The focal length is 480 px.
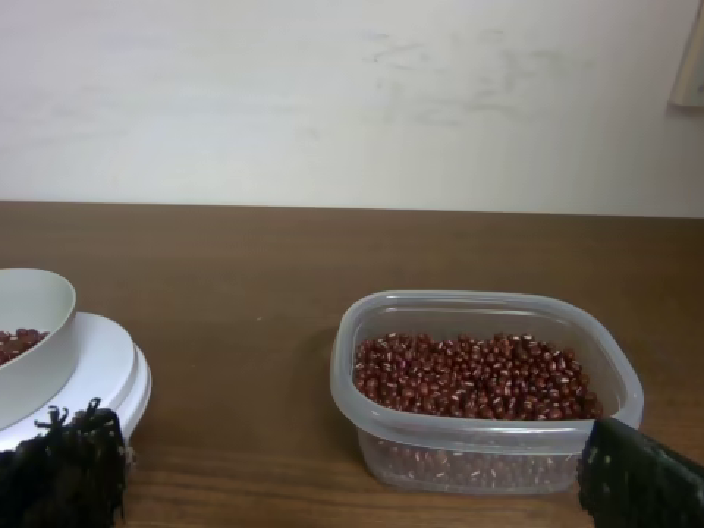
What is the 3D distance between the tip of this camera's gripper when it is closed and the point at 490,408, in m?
0.198

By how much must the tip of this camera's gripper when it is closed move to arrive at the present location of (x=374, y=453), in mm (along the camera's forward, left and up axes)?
(165, -11, -69)

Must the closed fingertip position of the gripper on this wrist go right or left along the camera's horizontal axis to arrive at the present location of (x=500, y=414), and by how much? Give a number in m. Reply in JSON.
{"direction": "right", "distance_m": 0.083}

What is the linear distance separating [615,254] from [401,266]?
24.2 cm

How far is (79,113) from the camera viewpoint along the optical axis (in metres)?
0.588

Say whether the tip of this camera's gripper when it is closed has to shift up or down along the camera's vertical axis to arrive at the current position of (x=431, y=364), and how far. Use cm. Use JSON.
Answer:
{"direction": "down", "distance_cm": 2.9}

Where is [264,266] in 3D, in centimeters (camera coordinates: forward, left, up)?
(49.6, 9.0, -0.2)

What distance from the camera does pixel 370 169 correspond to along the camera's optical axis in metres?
0.602

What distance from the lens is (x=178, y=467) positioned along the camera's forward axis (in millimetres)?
286

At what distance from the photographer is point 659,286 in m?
0.463

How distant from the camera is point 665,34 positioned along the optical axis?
1.663 ft

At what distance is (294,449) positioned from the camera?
11.71 inches

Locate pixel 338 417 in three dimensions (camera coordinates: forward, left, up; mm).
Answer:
(320, 9, -103)

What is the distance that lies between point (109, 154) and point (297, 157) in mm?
243

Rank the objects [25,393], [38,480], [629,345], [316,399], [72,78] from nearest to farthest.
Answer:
[38,480]
[25,393]
[316,399]
[629,345]
[72,78]

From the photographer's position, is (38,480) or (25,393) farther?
(25,393)

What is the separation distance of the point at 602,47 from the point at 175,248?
1.710 feet

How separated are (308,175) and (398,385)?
0.387 meters

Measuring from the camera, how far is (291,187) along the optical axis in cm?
61.9

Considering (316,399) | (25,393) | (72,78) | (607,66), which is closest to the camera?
(25,393)

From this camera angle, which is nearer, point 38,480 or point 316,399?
point 38,480

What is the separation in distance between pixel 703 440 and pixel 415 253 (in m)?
0.297

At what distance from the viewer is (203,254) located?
1.700ft

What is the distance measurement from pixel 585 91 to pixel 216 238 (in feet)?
1.502

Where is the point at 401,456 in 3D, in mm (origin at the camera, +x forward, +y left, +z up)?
(248, -26, -101)

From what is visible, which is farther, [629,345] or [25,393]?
[629,345]

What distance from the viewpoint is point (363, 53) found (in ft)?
1.761
